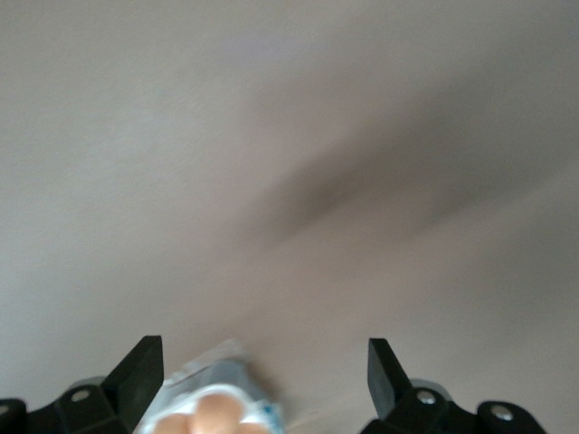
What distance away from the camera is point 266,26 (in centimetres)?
22.6

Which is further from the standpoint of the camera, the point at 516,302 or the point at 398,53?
the point at 516,302

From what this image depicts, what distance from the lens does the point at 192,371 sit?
319mm

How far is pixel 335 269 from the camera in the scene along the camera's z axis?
0.28 meters

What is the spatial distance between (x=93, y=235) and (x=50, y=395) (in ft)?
0.58

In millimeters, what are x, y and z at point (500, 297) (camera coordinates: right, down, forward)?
(178, 67, 295)

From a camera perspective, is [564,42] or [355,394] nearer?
[564,42]

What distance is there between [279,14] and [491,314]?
0.29m

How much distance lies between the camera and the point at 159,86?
23.7 cm

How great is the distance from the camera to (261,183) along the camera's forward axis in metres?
0.26

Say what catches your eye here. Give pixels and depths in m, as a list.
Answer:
- box [218,399]: 0.291 m

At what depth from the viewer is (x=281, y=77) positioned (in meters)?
0.24

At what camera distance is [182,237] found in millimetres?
274

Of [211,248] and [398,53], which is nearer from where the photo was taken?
[398,53]

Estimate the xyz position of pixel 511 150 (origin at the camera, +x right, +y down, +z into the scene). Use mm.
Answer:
(161, -50, 254)

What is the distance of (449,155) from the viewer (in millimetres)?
255

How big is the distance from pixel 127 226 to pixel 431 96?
0.24 meters

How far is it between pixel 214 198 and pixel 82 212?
0.339 ft
